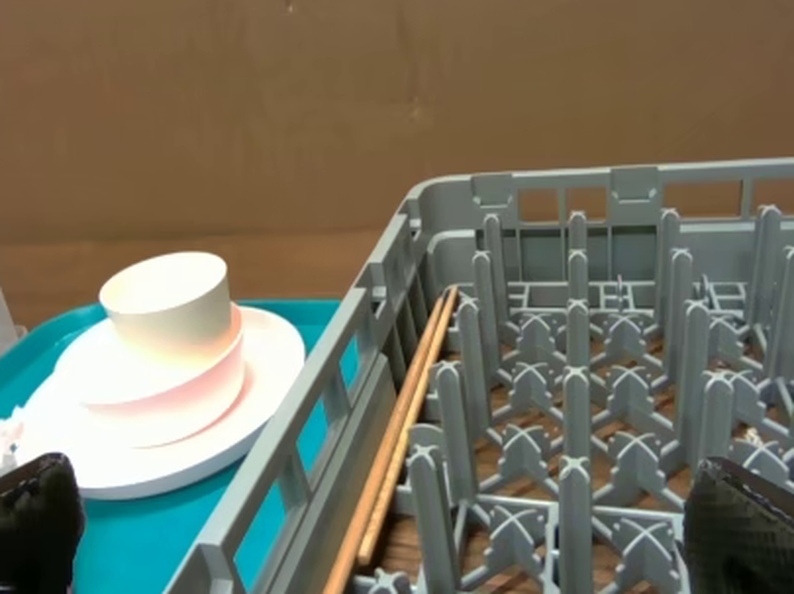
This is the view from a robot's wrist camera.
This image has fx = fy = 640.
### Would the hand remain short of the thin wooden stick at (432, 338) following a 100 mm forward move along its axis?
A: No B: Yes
B

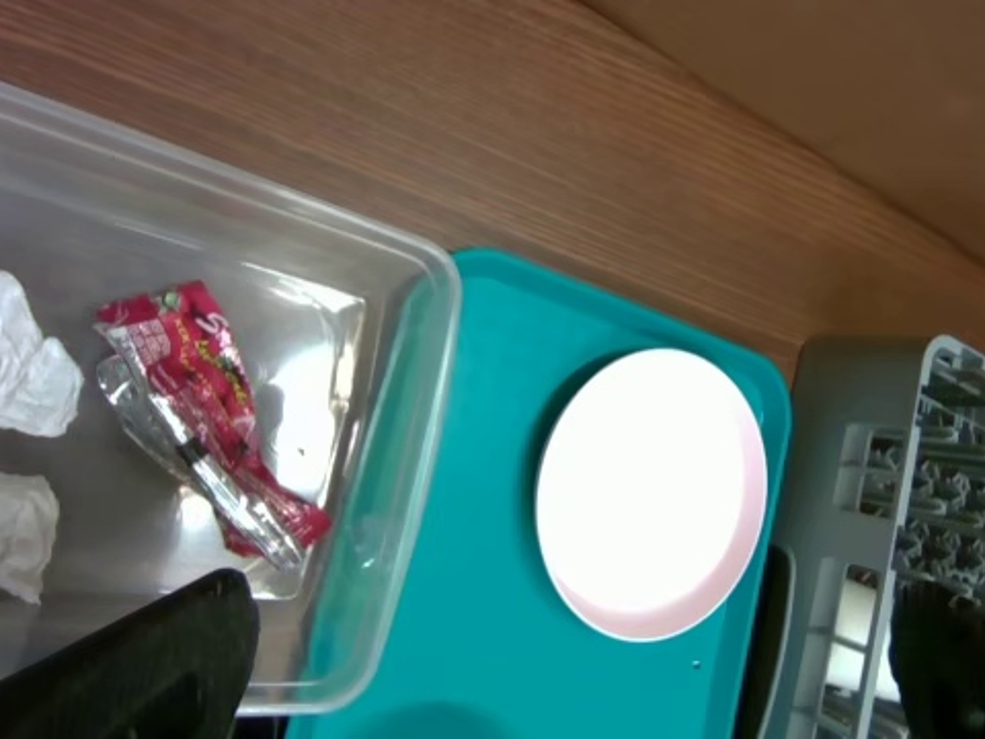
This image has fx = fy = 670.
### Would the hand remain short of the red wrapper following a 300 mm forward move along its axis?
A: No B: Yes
A

